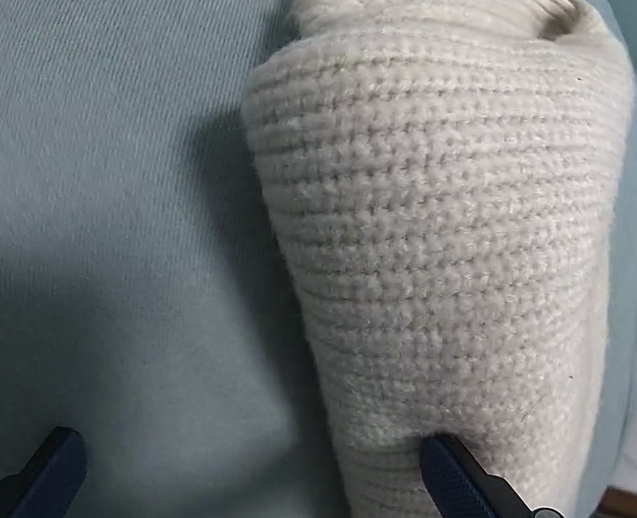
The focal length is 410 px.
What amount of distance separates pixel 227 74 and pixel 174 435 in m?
0.102

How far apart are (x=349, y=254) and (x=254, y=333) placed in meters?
0.044

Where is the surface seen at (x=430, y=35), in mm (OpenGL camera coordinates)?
(24, 46, -73)

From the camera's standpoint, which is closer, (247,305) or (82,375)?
(82,375)

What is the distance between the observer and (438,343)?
85 mm

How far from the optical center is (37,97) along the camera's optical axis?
75 mm

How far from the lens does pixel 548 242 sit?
0.255ft

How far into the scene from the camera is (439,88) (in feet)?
0.233

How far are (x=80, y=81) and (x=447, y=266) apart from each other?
0.094 meters

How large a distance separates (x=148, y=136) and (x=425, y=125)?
0.212 ft

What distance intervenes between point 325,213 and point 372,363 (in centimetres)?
3.7

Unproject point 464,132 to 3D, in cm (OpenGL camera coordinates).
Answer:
(2.9, 2.5, -7.2)

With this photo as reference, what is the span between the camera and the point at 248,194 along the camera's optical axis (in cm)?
10.9

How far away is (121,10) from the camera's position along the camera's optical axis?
83mm

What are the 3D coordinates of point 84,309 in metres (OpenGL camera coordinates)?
(-0.056, -0.011, -0.086)

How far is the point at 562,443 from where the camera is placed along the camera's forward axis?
101 mm

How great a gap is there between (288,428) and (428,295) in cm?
7.0

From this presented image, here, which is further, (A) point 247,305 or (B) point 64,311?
(A) point 247,305

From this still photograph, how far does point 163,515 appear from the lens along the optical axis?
0.100m

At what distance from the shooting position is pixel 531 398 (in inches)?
3.47
